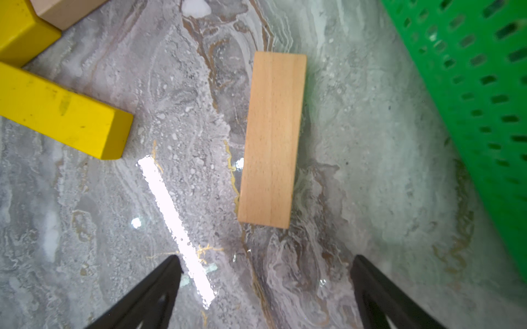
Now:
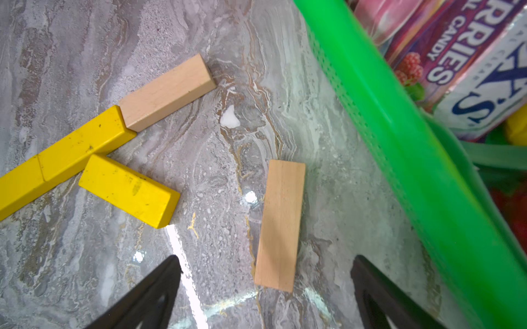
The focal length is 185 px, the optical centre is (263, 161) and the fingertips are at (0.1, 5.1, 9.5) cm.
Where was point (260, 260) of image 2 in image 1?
[244, 192]
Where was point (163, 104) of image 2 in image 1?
out of view
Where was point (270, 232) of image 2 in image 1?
[257, 154]
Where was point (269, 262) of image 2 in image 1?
[257, 194]
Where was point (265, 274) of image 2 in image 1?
[252, 209]
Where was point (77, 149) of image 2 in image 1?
out of view
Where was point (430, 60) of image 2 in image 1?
out of view
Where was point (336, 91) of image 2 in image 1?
out of view
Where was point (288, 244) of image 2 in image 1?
[283, 169]
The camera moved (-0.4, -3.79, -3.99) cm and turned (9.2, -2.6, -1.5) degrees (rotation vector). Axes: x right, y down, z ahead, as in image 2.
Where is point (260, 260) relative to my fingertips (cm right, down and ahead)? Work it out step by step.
In image 1: (244, 192)
Lens distortion: small, but non-square pixels can throw off triangulation
Depth ≈ 13.9 cm
Right of the camera ≈ -0.2 cm
Down from the camera ≈ 6.9 cm
Offset = (right, down, depth) − fingertips = (-0.2, 6.9, 13.9) − (0.1, 5.1, 9.5) = (-0.3, 1.8, 4.4) cm
Between the fingers? no
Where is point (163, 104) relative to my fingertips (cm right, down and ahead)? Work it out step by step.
In image 1: out of view, so can't triangulate
Depth ≈ 16.9 cm
Right of the camera ≈ -9.2 cm
Down from the camera ≈ -4.9 cm
Offset = (right, down, depth) − fingertips = (-9.2, -4.9, 16.9) − (0.1, 5.1, 9.5) = (-9.3, -10.0, 7.4) cm
Between the fingers? no
